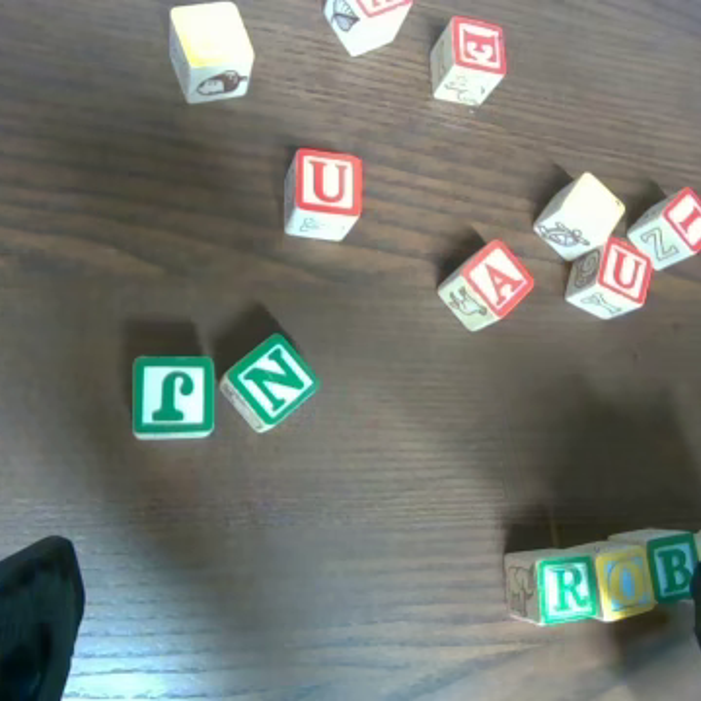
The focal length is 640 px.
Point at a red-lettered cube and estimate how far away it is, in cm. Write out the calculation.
Position in the image: (324, 191)
Endpoints: (323, 152), (323, 238)
Size in the image = 238 - 152 = 86 px
Real size ≈ 3.9 cm
Depth = focal length × real size / size in the image = 640 × 3.9 / 86 = 29.0 cm
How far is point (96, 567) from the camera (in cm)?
25.4
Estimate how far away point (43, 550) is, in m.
0.087
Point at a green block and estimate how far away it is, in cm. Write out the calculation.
Position in the image: (172, 380)
Endpoints: (133, 398), (213, 398)
Size in the image = 213 - 133 = 80 px
Real size ≈ 3.0 cm
Depth = focal length × real size / size in the image = 640 × 3.0 / 80 = 24.0 cm
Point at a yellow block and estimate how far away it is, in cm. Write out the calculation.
Position in the image: (211, 32)
Endpoints: (177, 37), (247, 31)
Size in the image = √((247 - 177)² + (37 - 31)²) = 70 px
Real size ≈ 3.1 cm
Depth = focal length × real size / size in the image = 640 × 3.1 / 70 = 28.3 cm
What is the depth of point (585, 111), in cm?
38.7
